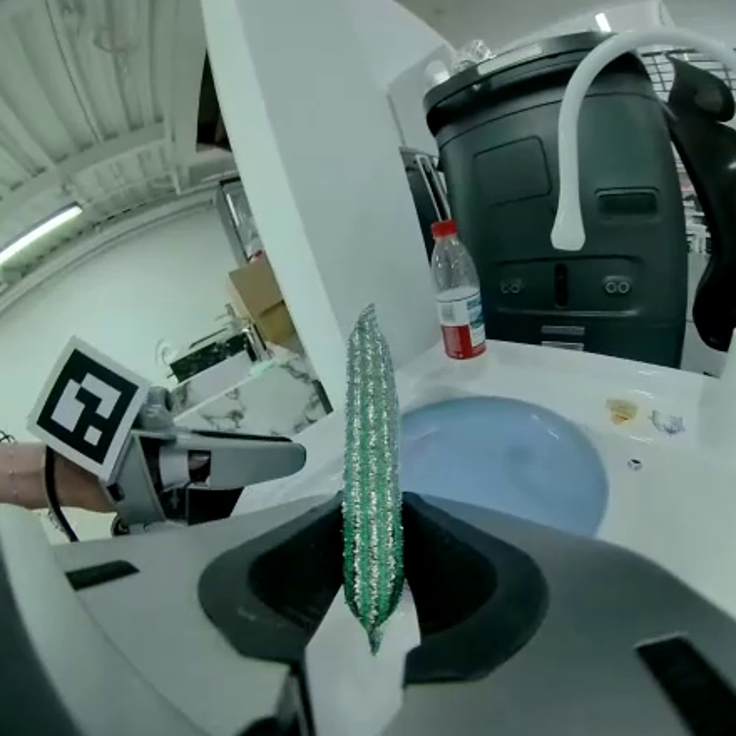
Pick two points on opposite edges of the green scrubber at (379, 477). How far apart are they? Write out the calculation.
Real span ~ 2.1 cm
Opposite edges: (345, 479), (399, 477)
Apparent span = sqrt((399 - 345)**2 + (479 - 477)**2) = 54 px
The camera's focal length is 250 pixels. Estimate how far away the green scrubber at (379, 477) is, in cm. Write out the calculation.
Depth = focal length * real span / apparent span = 250 * 2.1 / 54 = 9.7 cm
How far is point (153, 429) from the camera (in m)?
0.133
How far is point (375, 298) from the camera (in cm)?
43.2
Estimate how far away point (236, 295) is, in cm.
128.2
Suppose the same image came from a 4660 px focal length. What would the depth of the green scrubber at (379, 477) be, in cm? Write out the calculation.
Depth = focal length * real span / apparent span = 4660 * 2.1 / 54 = 181.2 cm
